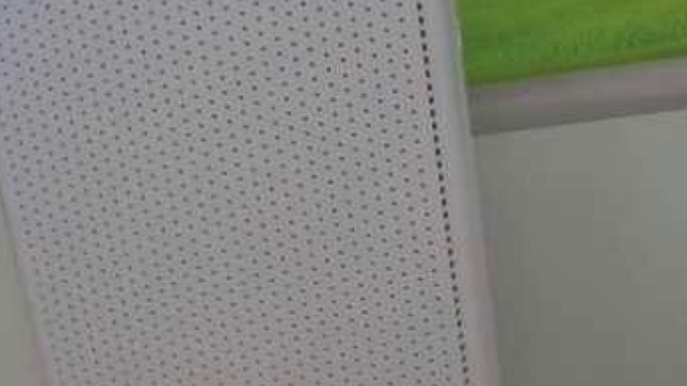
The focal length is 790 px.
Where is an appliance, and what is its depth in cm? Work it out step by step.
Position in the image: (222, 156)
Edges: (6, 214), (470, 149)
Apparent span = √((470 - 6)² + (214 - 149)²) = 469 px
Real span ≈ 53.9 cm
Depth = focal length · real span / apparent span = 790 · 53.9 / 469 = 90.8 cm
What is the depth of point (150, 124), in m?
0.859
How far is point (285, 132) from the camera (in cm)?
84.3
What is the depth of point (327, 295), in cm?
87.8
